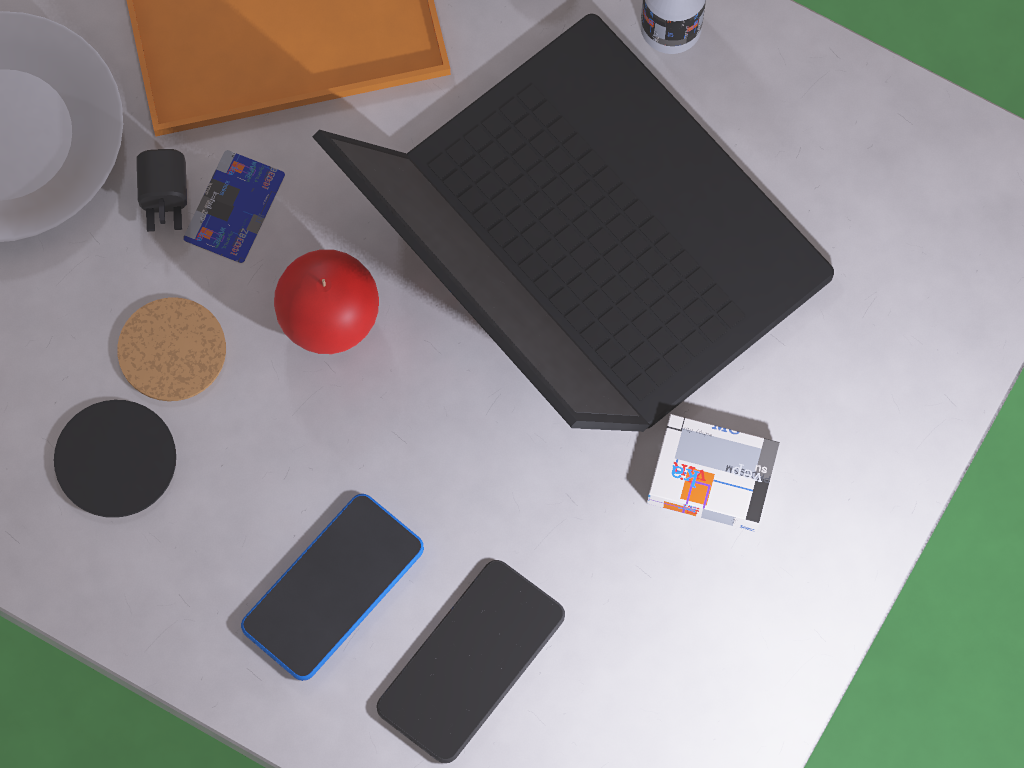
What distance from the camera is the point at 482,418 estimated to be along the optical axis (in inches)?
98.42

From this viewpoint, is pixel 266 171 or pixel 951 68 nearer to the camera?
pixel 266 171

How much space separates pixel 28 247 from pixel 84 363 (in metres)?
0.11

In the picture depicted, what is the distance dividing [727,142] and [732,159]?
0.02 meters

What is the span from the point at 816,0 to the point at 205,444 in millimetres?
1182

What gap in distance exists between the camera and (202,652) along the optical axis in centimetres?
243.8

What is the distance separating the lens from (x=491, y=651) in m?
2.43

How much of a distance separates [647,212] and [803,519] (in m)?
0.28

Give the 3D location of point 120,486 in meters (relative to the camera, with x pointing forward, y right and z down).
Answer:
(2.477, -0.308, 0.081)

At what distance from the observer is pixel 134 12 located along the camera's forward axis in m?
2.60

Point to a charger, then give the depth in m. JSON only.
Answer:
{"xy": [161, 185], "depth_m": 2.520}

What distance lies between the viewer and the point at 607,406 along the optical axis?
241.7cm

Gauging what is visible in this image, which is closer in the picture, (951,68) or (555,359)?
(555,359)

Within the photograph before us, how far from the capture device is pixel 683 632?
96.25 inches

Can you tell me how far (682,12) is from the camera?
253.1 cm

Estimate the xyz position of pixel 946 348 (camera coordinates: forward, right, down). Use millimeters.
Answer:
(2520, 347, -28)

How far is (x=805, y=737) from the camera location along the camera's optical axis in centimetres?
241.9

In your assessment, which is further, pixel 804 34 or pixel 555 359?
pixel 804 34
